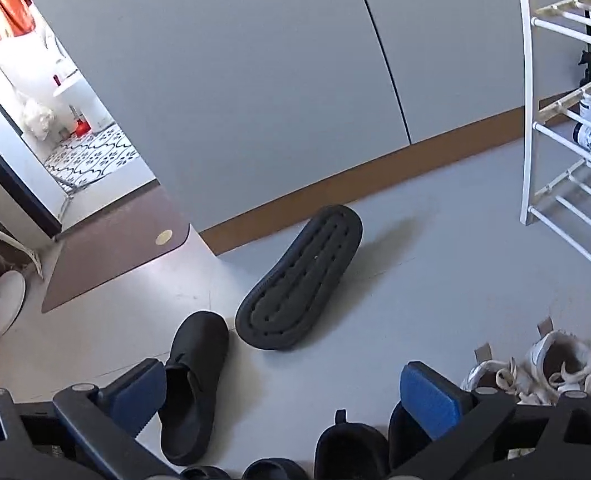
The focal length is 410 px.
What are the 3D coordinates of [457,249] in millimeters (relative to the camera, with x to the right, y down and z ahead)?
(293, 14, 706)

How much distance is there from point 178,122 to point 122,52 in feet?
0.556

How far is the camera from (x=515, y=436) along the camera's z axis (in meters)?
0.074

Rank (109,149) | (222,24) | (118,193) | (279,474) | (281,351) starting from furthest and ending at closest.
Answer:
(109,149)
(118,193)
(281,351)
(222,24)
(279,474)

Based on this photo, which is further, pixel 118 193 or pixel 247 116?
pixel 118 193

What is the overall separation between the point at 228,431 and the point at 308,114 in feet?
1.891

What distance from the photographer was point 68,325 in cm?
101.0

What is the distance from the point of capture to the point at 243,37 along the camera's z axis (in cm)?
62.3

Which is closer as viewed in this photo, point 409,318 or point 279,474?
point 279,474

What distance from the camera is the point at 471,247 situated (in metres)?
0.696

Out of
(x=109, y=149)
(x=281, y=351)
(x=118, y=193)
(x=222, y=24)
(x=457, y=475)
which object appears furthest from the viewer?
(x=109, y=149)

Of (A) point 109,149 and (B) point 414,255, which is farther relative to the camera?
(A) point 109,149

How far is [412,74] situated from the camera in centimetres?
70.4

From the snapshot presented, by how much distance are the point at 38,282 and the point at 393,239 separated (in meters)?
1.210

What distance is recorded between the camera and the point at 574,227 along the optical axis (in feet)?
2.064

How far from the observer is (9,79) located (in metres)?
2.163

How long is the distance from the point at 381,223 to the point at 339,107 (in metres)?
0.248

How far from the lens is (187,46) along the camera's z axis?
24.27 inches

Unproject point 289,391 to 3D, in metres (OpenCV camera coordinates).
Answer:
(-0.009, 0.247, 0.641)

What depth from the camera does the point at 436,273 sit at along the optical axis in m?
0.689

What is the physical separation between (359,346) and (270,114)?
17.11 inches

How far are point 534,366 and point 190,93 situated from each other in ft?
2.207

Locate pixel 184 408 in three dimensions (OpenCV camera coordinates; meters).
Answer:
(-0.194, 0.292, 0.657)
